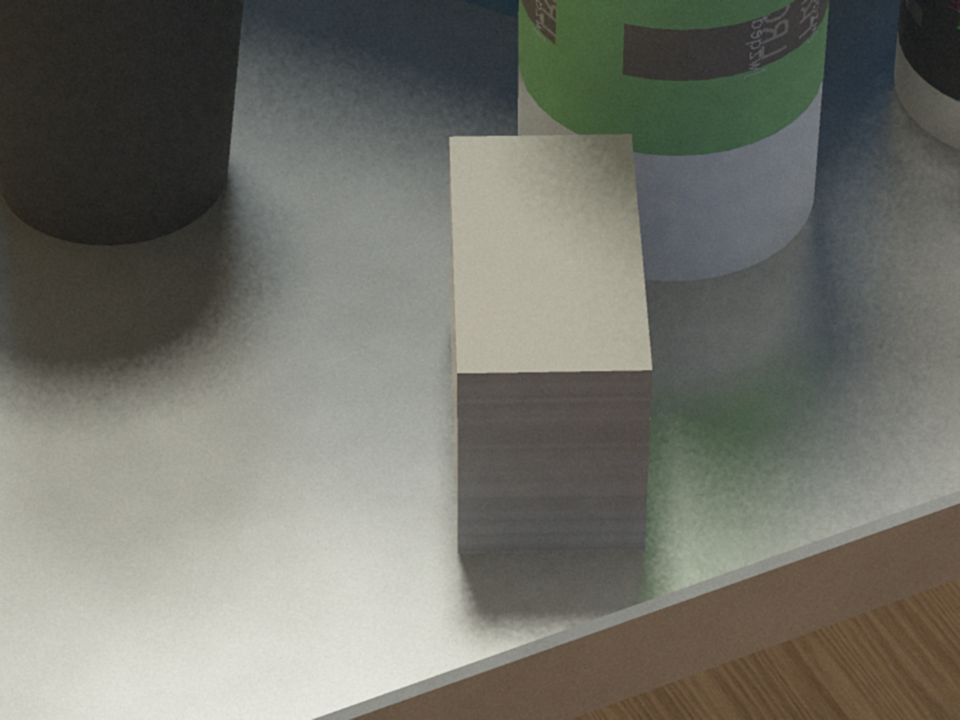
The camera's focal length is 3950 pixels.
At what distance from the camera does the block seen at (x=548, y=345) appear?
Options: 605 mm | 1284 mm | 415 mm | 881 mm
881 mm
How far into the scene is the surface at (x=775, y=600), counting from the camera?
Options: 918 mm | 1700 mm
918 mm
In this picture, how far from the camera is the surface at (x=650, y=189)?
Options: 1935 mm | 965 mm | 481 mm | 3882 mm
965 mm
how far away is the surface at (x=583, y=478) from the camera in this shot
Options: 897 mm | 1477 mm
897 mm
